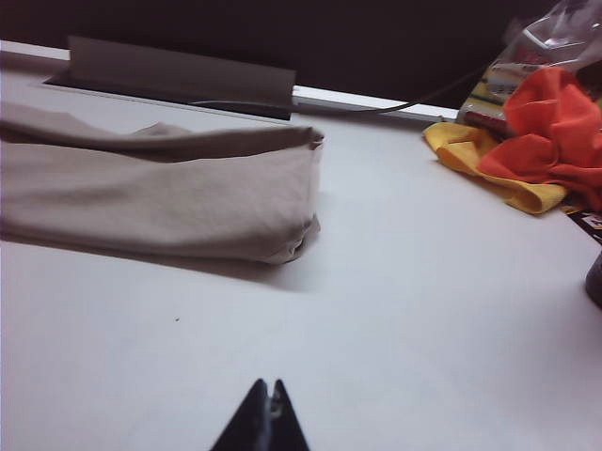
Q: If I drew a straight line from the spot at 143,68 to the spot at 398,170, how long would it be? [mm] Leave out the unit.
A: 487
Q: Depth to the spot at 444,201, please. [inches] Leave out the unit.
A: 22
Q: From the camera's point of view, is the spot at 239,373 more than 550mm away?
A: nope
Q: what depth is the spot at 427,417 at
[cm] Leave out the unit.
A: 27
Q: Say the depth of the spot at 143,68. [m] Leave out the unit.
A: 0.76
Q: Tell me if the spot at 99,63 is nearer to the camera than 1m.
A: yep
